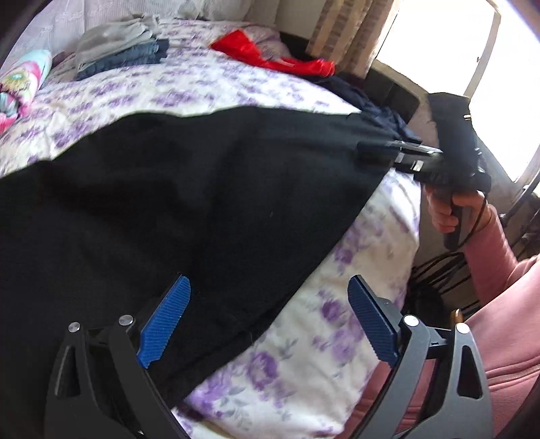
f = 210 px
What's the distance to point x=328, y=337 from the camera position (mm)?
111
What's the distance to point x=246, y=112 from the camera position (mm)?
237
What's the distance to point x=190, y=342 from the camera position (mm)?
86
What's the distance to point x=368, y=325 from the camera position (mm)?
77
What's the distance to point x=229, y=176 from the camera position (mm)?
163
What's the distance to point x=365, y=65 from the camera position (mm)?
632
